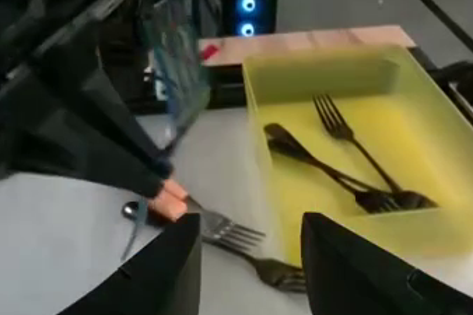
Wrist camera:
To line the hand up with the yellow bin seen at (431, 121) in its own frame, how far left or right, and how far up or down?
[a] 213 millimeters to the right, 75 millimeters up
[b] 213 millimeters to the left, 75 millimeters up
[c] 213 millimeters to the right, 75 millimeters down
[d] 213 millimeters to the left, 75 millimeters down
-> [c] 213 millimeters to the right, 75 millimeters down
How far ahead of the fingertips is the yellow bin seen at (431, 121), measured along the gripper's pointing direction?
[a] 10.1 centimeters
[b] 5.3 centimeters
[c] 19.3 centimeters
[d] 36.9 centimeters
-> [d] 36.9 centimeters
